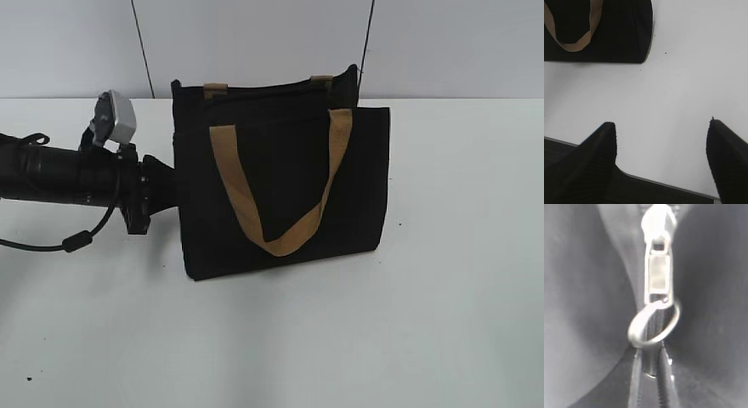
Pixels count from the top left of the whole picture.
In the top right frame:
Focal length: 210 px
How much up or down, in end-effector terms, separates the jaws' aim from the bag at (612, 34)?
12 mm up.

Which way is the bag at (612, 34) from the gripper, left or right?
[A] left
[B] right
[A]

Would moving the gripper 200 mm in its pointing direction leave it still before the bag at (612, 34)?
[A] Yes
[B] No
[A]

